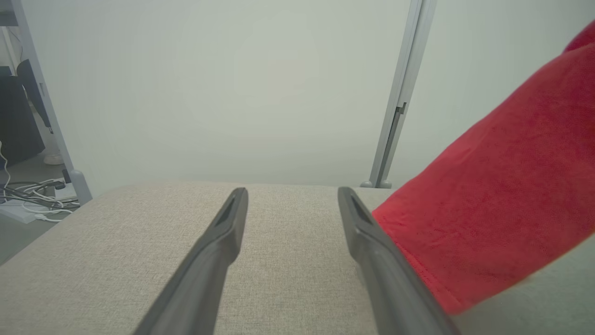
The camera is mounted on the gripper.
1. Can you estimate how far pixel 510,68 is from the upright post located at 397,107, in centimetres?
34.5 centimeters
2. From the camera's point of view, which is nearer: pixel 318,257 or the upright post located at 397,107?
pixel 318,257
3. Check whether the distance from the camera to pixel 369,161 exceeds 200 centimeters.
no
4. Pixel 514,319 and pixel 510,68: which one is nearer to the camera?
pixel 514,319
